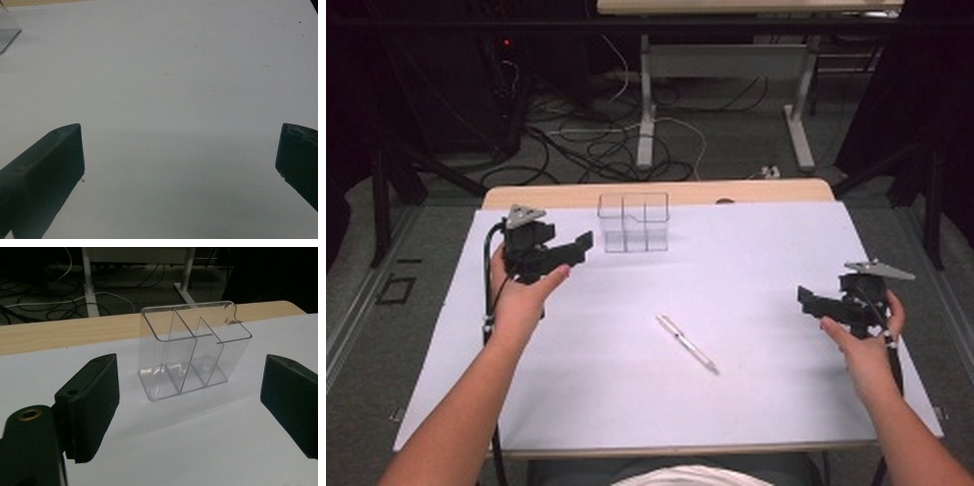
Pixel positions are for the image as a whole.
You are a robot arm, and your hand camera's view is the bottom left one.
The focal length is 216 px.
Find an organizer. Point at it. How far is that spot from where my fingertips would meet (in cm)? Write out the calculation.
Where the fingertips would meet: pixel (196, 379), depth ~ 11.2 cm
Organizer: pixel (192, 351), depth ~ 23.6 cm
Ahead = object depth - fingertip depth = 23.6 - 11.2 = 12.4 cm
Right of the fingertips ~ 0.7 cm
Down from the fingertips ~ -2.2 cm
Distance = sqrt(ahead**2 + right**2 + down**2) = sqrt(12.4**2 + 0.7**2 + (-2.2)**2) = 12.6 cm
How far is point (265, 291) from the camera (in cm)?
140.1
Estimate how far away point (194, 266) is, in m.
2.38
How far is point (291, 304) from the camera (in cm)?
61.2
